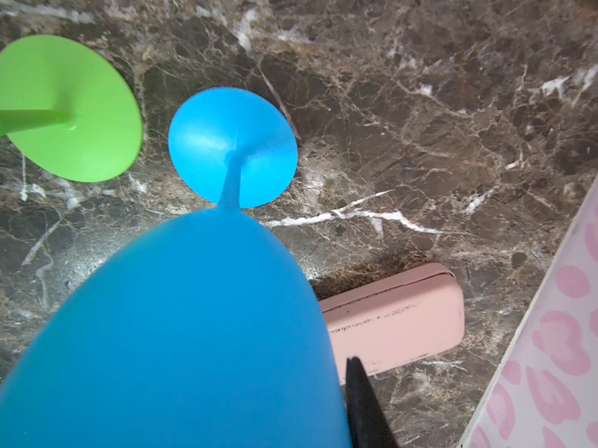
Prompt: Give the depth of pixel [69, 258] relative to the camera. Use metres.
Response: Approx. 0.208 metres.

Prompt: Estimate, in the real 3D scene, the distance from pixel [574, 316] to pixel [531, 405]. Use metres.
Response: Approx. 0.125 metres.

Prompt: Give me the depth of pixel [597, 141]. Use metres.
Response: Approx. 0.192 metres.

Prompt: camera to pixel [531, 405] longer than camera to pixel [61, 321]?
Response: Yep.

Prompt: How far is pixel [551, 361] from where the picture was taken? Use metres.
Response: Approx. 0.298 metres.

